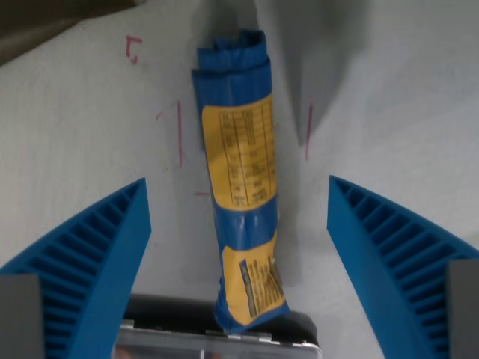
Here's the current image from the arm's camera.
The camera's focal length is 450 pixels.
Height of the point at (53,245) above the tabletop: 12.6 cm
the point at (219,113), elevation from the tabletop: 3.4 cm
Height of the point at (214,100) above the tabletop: 3.2 cm
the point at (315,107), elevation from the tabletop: 0.0 cm
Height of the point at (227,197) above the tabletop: 3.2 cm
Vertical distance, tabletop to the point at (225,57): 3.4 cm
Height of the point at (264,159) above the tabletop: 3.2 cm
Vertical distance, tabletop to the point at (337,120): 0.0 cm
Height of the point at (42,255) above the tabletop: 13.0 cm
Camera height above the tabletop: 21.7 cm
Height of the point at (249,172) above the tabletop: 3.5 cm
